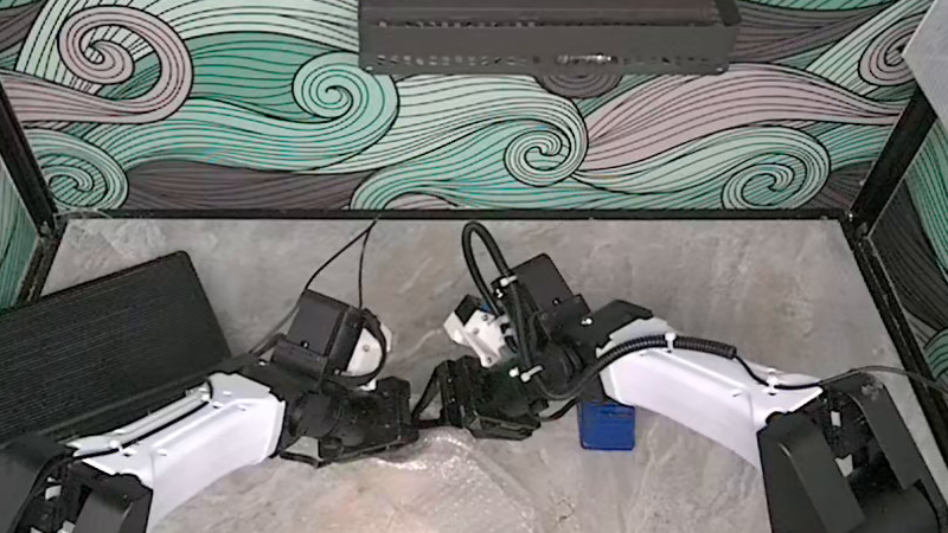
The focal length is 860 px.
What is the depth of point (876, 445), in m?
0.54
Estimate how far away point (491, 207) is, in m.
1.29
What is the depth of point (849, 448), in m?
0.58
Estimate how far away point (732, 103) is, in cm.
113.7
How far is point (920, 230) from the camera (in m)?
1.15
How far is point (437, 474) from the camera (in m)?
0.86
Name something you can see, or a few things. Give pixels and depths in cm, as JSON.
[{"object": "black ribbed case", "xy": [27, 376], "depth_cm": 99.6}]
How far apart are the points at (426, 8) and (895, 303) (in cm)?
77.2
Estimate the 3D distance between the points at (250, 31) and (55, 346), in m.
0.45
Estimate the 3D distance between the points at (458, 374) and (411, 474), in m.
0.12
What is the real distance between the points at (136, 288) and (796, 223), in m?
0.92
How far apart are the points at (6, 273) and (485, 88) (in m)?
0.69
